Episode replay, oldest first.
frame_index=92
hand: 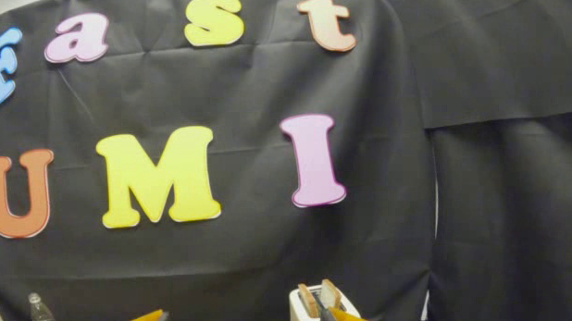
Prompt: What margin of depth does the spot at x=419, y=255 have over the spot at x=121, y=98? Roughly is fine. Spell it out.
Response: sixteen centimetres

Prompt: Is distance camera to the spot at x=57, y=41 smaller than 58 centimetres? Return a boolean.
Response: false

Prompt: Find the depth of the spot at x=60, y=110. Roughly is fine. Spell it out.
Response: seventy-four centimetres

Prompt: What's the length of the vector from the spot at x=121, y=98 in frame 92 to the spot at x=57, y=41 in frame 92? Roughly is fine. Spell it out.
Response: forty centimetres

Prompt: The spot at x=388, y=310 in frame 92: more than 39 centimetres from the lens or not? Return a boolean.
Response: true

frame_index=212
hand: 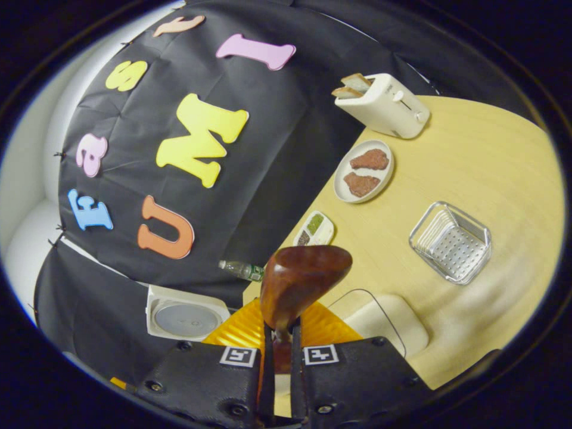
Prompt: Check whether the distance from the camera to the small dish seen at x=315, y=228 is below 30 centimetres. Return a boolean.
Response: false

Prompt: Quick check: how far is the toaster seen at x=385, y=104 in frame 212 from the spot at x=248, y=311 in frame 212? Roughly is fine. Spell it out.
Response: forty-four centimetres

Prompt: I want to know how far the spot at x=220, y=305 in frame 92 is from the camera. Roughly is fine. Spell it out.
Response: seventy-eight centimetres

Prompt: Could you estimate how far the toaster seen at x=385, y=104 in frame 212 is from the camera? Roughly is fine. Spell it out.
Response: twenty-nine centimetres

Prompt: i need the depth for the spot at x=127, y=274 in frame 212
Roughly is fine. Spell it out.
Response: sixty-nine centimetres

